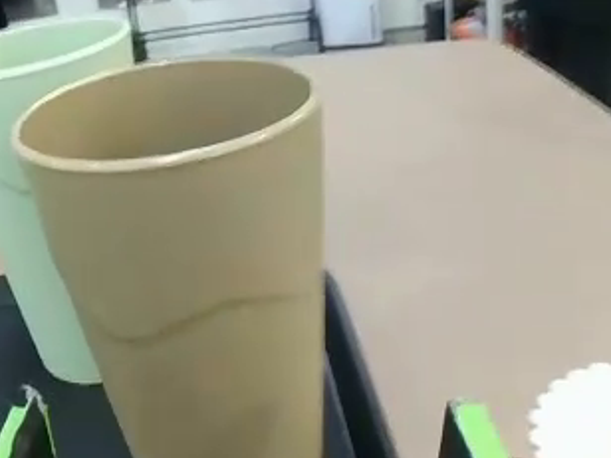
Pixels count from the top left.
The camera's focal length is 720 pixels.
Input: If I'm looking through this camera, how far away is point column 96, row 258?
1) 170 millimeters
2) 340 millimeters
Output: 1
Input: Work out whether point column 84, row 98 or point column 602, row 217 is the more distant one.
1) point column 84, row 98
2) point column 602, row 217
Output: 2
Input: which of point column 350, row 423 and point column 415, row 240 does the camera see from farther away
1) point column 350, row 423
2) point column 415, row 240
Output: 2
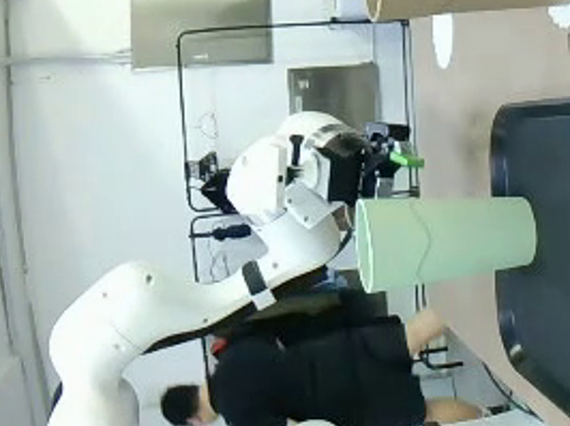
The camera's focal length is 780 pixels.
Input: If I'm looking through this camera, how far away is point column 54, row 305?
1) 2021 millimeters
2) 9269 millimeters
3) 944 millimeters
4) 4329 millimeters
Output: 4
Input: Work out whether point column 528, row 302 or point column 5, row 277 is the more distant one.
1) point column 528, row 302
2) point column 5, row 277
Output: 2
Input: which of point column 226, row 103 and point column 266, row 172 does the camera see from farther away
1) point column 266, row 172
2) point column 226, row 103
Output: 2
